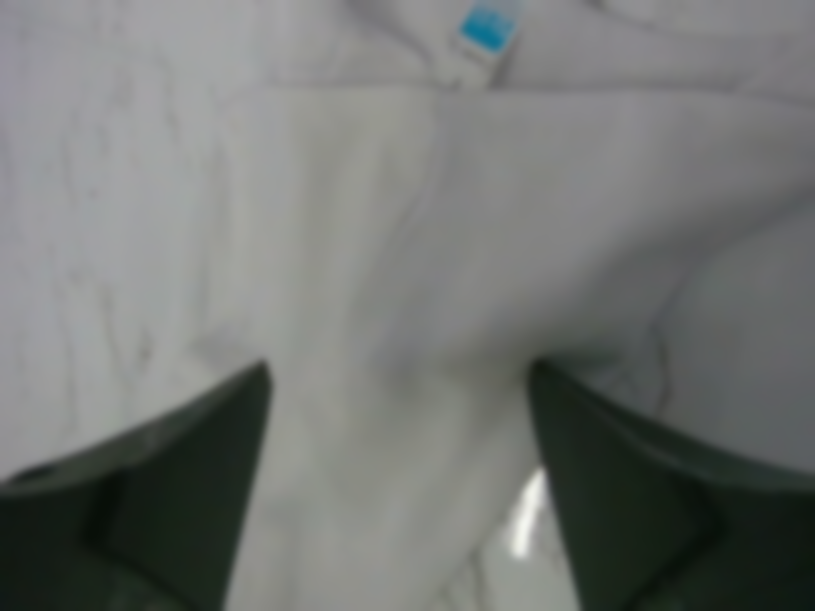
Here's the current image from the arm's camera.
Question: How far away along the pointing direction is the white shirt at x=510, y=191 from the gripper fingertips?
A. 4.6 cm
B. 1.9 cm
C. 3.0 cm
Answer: A.

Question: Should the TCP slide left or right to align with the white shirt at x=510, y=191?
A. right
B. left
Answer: A.

